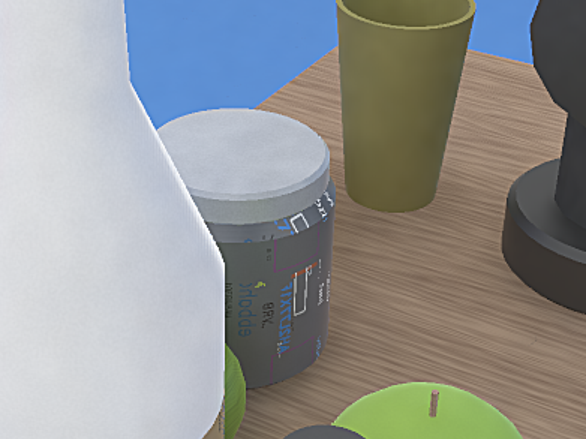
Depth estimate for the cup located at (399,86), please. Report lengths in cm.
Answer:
65.8 centimeters
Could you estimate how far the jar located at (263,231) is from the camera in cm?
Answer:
52.7 centimeters
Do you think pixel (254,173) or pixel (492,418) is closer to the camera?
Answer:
pixel (492,418)
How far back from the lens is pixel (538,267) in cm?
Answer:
63.2 centimeters
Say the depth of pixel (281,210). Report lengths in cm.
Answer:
52.6 centimeters
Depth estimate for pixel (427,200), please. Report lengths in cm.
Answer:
71.3 centimeters
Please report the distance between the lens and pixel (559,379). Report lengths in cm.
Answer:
58.6 centimeters
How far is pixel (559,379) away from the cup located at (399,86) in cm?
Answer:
17.2 centimeters
